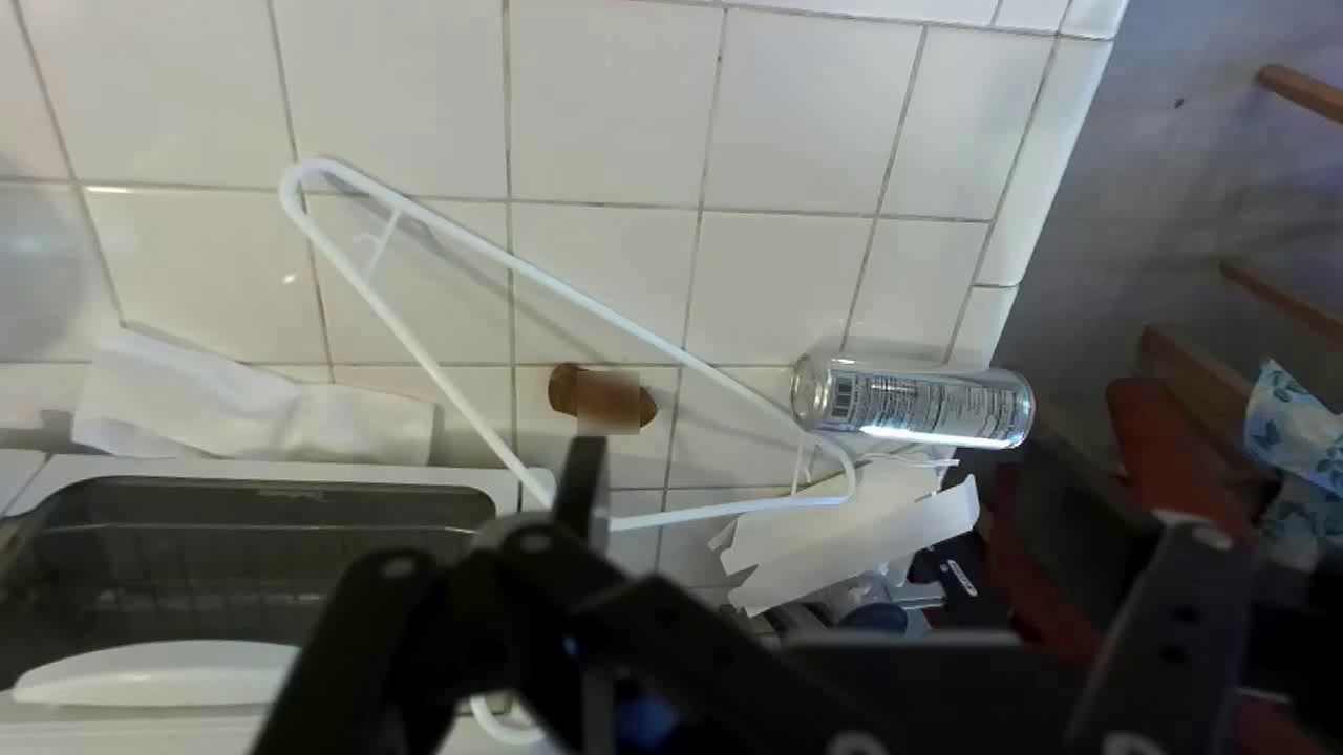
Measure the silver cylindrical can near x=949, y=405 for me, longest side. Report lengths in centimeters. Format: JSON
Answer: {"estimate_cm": 17.1}
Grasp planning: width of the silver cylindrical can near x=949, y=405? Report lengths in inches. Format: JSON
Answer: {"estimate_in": 2.0}
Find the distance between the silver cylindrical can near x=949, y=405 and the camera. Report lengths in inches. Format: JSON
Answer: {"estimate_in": 20.5}
